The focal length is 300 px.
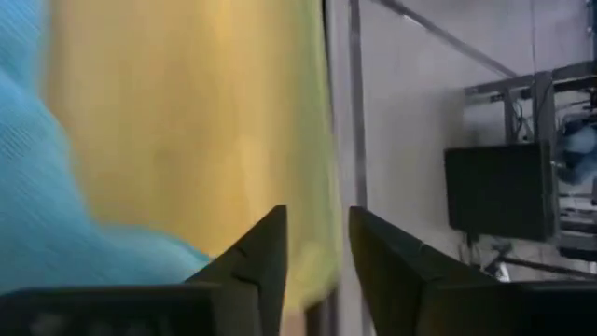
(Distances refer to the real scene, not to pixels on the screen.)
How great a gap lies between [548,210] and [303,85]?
2181 mm

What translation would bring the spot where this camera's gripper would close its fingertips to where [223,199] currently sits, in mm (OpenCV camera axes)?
(-55, 1, 74)

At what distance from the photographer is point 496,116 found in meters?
2.528

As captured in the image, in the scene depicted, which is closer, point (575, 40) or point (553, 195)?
point (553, 195)

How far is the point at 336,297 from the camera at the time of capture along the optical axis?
0.222 m

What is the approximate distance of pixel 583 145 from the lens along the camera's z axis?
2350mm

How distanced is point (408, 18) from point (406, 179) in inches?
41.08

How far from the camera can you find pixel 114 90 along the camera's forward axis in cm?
14.6

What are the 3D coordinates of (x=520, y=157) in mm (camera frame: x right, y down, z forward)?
(1354, -58, 1817)

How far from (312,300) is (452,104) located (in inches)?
96.84

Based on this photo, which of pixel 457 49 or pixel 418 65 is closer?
pixel 418 65

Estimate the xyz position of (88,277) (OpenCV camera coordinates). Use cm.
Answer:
(-7.6, 4.0, 10.9)

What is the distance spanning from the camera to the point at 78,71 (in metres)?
0.137

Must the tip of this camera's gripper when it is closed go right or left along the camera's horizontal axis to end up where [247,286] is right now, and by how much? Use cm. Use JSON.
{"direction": "left", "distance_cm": 2.0}

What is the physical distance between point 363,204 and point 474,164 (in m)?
0.928

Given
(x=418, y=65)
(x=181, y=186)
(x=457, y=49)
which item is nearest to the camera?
(x=181, y=186)

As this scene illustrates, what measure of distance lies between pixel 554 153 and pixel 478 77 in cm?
97.8

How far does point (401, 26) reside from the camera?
6.239 ft

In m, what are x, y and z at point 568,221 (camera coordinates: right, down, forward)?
(2.017, 0.407, 2.230)

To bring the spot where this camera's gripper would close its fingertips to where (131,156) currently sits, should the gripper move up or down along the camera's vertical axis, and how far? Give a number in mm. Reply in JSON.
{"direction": "up", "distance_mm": 24}

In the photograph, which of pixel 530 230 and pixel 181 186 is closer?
pixel 181 186

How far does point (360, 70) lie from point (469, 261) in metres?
1.808

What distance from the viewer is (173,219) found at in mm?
163

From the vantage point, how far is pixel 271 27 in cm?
20.8

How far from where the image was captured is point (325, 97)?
0.222 m

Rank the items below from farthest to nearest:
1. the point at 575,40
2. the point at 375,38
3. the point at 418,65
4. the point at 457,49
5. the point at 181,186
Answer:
the point at 575,40, the point at 457,49, the point at 418,65, the point at 375,38, the point at 181,186

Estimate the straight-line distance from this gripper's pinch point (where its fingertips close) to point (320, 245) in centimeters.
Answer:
11.7
